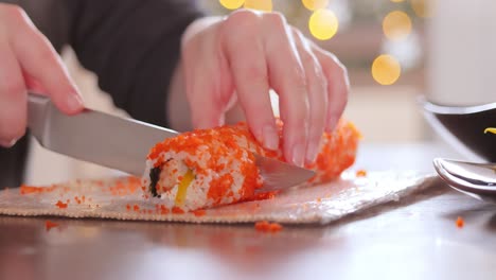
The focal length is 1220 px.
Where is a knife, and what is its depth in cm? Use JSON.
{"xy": [125, 142], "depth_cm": 79.8}
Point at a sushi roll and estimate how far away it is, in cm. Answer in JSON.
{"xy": [229, 165], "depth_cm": 71.9}
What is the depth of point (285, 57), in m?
0.81
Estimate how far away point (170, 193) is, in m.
0.70
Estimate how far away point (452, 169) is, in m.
0.68
